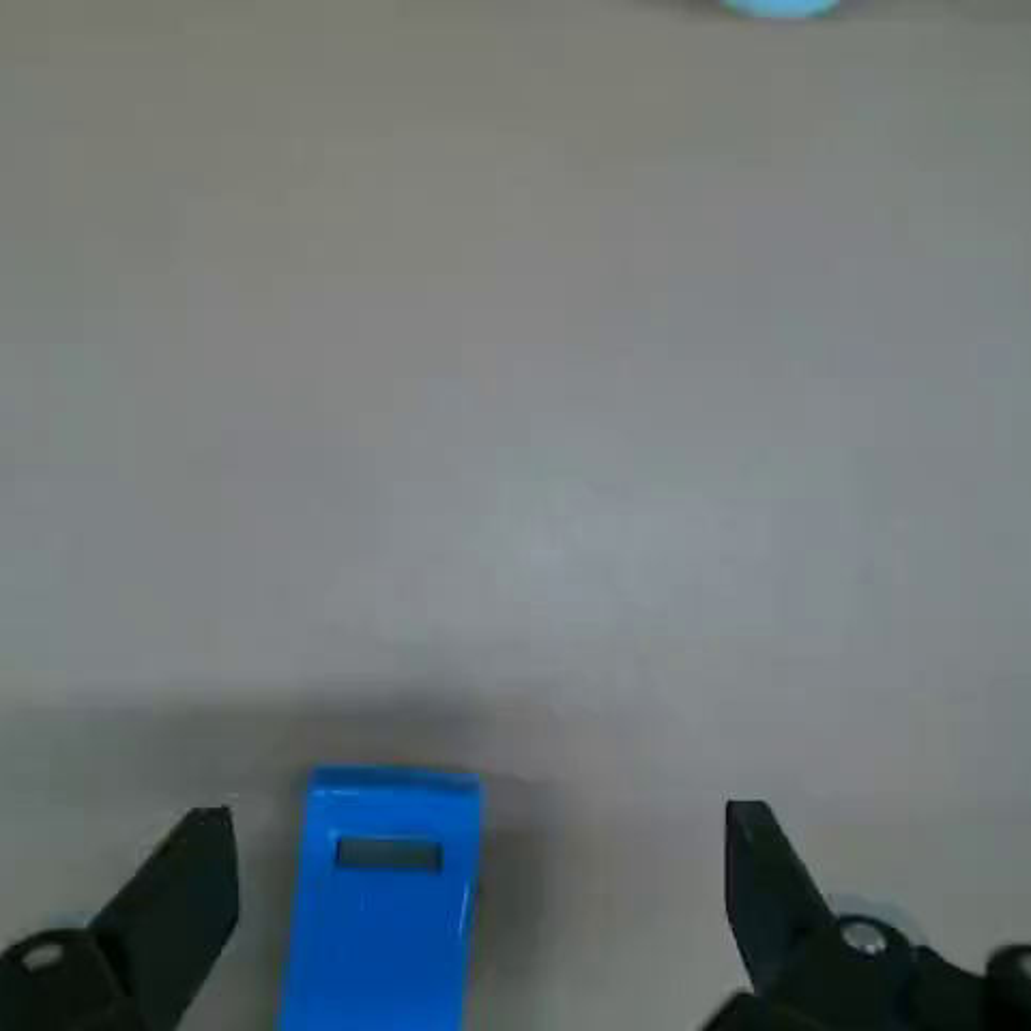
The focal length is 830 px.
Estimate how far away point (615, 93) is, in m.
0.31
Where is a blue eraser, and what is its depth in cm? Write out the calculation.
Location: (389, 836)
Edges: (296, 893), (471, 913)
Apparent size = sqrt((471 - 296)**2 + (913 - 893)**2) = 176 px
Physical size ~ 5.1 cm
Distance from the camera = focal length * physical size / apparent size = 830 * 5.1 / 176 = 24.1 cm
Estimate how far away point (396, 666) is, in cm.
27.6
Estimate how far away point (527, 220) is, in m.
0.30
